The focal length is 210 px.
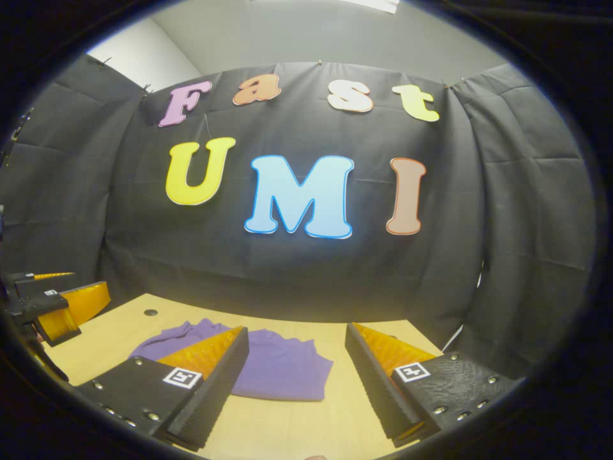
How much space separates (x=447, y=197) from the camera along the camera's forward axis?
0.646 metres

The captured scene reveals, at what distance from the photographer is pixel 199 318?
0.564 m

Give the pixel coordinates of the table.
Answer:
(99, 339)

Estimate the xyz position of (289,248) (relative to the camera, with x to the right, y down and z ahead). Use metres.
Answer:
(-0.054, 0.068, 0.646)

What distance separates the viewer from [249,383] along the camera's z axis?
11.61 inches

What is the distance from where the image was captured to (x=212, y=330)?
1.601ft

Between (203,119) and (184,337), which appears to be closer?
(184,337)

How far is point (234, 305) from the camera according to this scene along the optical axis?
2.134 ft

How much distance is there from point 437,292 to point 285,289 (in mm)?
587

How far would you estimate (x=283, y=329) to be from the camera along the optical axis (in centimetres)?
58.6

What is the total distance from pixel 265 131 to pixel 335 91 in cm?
36.3

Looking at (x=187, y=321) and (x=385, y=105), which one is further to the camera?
(x=385, y=105)

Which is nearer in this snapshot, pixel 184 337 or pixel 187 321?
pixel 184 337

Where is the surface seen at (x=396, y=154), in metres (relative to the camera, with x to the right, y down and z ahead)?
(0.329, -0.311, 0.644)

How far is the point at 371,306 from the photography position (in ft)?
2.172

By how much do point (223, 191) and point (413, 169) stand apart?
0.685 meters

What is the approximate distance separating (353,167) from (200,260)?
0.642m

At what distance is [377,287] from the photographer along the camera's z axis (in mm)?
660
